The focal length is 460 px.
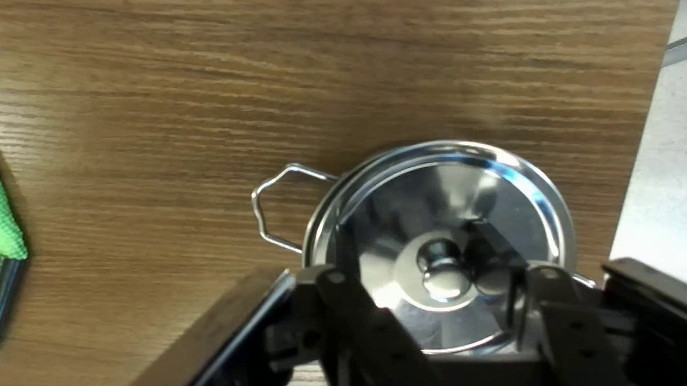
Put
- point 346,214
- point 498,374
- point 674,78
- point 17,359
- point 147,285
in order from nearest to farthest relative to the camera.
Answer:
point 498,374 → point 346,214 → point 147,285 → point 17,359 → point 674,78

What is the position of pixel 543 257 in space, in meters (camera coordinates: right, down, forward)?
(0.080, 0.026, 0.185)

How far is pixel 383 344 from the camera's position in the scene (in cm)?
9.0

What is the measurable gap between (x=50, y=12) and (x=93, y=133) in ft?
0.161

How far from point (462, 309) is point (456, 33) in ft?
0.362

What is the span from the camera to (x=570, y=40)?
0.581 feet

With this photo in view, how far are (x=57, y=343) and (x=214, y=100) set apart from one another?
0.163 metres

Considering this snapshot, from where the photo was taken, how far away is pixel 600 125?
0.188 m

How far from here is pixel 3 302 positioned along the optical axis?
0.226 meters

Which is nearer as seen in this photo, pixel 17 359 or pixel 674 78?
pixel 17 359

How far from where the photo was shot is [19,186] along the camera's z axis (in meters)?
0.212

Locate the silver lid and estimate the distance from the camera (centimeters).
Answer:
(442, 191), 17.5 centimeters

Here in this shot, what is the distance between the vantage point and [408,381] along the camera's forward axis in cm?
7.7

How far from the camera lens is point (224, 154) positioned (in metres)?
0.201

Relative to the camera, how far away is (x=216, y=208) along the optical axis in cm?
21.1

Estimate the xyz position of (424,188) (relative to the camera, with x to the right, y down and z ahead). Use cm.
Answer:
(3.1, -0.2, 17.4)

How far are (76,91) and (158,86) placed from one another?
0.117 feet

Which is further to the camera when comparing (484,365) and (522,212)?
(522,212)
